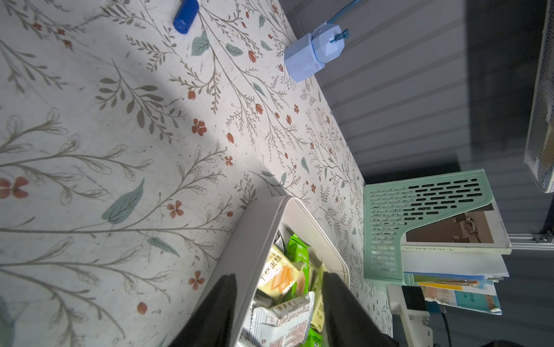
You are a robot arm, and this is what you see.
> Would the gripper still be short of the white packet at column 280, row 328 after advancing 5.7 centimetres in the direction it points? Write 1 for yes and 0 for no.
0
> Would the gripper still be short of the green packet at column 297, row 248 after advancing 30 centimetres in the direction it points? Write 1 for yes and 0 for no.
0
> Would the gripper still be short of the pale yellow packet at column 280, row 273 after advancing 10 centimetres in the direction it points? Write 1 for yes and 0 for no.
0
> what sideways move puts the gripper in line with the green packet at column 297, row 248? Report lengths in centimeters.
3 centimetres to the right
> Find how much the white packet at column 280, row 328 is above or below the end effector axis, per the wrist camera. Report lengths in centimeters.
12 centimetres down
